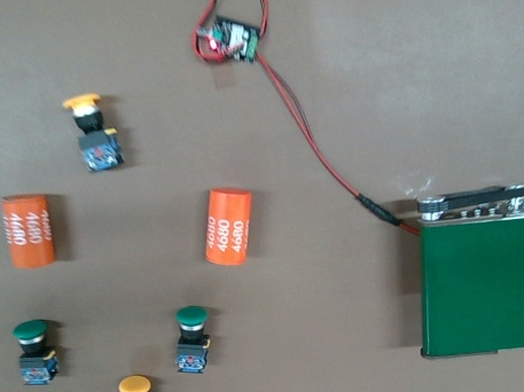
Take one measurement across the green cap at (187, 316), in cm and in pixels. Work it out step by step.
True size: about 3.8 cm
Opposite edges: (176, 316), (206, 316)
Size in pixels = 206 - 176 = 30 px
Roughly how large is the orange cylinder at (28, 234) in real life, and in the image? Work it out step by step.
True size: about 8.2 cm
Opposite edges: (22, 195), (33, 267)
Size in pixels = sqrt((33 - 22)^2 + (267 - 195)^2) = 73 px
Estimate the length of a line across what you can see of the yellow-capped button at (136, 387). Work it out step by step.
True size: about 3.9 cm
Opposite edges: (119, 387), (150, 387)
Size in pixels = 150 - 119 = 31 px
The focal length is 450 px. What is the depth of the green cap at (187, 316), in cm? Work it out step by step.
Depth = focal length * true size / size in pixels = 450 * 3.8 / 30 = 57.0 cm
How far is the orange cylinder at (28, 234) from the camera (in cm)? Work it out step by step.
Depth = focal length * true size / size in pixels = 450 * 8.2 / 73 = 50.5 cm
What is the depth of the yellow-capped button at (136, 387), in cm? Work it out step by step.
Depth = focal length * true size / size in pixels = 450 * 3.9 / 31 = 56.6 cm
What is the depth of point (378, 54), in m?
0.474
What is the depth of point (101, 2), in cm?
46.5
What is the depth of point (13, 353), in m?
0.584
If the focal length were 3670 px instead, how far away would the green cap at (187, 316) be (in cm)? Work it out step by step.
Depth = focal length * true size / size in pixels = 3670 * 3.8 / 30 = 464.9 cm
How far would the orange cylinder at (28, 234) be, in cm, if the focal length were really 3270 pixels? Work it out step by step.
Depth = focal length * true size / size in pixels = 3270 * 8.2 / 73 = 367.3 cm
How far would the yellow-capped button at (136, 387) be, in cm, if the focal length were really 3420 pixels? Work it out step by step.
Depth = focal length * true size / size in pixels = 3420 * 3.9 / 31 = 430.3 cm
